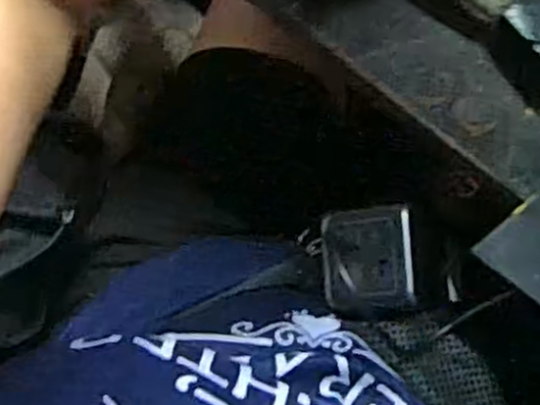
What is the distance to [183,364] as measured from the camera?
28.0 centimetres

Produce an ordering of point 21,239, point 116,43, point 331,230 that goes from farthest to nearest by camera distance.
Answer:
point 116,43, point 21,239, point 331,230

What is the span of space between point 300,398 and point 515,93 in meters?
0.166

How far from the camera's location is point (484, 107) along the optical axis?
1.083 ft

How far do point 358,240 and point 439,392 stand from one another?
0.085 metres

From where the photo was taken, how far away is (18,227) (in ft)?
1.544

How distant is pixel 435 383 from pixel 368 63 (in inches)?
6.34

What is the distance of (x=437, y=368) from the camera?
0.364m

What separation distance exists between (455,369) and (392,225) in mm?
82

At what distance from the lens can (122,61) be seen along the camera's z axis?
55.1 cm

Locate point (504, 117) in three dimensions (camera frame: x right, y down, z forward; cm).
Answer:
(10.6, -3.9, 32.9)

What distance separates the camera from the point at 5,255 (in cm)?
47.2

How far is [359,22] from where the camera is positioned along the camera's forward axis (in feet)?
1.055

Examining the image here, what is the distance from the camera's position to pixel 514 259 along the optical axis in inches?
12.80

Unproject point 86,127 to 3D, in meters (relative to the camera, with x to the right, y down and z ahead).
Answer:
(-0.132, -0.054, 0.529)

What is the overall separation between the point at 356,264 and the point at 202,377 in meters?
0.116

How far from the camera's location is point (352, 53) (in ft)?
1.061

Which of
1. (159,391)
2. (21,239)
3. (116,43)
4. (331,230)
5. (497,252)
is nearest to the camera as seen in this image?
(159,391)

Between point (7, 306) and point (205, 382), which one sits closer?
point (205, 382)

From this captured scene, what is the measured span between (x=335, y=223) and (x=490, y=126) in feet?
0.296

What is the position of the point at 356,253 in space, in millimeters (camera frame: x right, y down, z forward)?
(43, 26, 365)

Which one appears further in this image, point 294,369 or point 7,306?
point 7,306

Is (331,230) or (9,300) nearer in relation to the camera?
(331,230)
